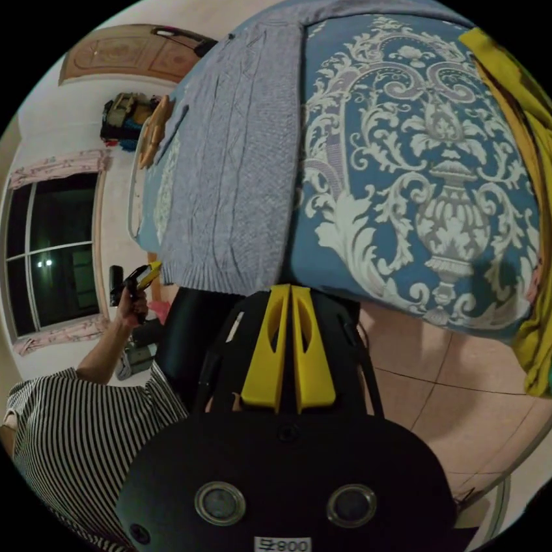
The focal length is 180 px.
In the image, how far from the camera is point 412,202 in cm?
17.7

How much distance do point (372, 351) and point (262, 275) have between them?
2.939 feet

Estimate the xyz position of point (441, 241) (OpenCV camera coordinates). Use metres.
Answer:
(0.190, -0.045, 0.157)

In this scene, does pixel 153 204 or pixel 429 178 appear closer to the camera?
pixel 429 178

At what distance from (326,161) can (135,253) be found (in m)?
4.183

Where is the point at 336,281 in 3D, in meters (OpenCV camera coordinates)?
(0.091, 0.007, 0.267)

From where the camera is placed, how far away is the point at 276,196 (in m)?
0.291

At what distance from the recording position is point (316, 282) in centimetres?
29.2

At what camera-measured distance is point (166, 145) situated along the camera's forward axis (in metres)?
0.842

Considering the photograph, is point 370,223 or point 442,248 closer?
point 442,248

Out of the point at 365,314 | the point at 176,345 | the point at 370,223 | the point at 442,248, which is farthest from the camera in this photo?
the point at 365,314

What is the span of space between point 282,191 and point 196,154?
39.1cm

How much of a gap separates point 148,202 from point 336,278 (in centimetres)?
139.5

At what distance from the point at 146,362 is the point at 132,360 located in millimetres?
356

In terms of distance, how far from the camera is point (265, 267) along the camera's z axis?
1.019 feet

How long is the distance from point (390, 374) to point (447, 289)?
94.2 cm

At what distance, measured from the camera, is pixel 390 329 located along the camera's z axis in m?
0.811

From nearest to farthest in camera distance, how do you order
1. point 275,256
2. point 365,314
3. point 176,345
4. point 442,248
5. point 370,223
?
point 442,248
point 370,223
point 275,256
point 176,345
point 365,314

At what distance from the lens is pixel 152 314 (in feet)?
11.086

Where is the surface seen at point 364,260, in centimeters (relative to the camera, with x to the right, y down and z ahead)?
(11.6, -2.2, 22.4)

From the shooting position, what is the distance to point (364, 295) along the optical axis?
9.68 inches

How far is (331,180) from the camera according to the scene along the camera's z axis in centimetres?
25.0

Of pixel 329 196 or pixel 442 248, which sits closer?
pixel 442 248
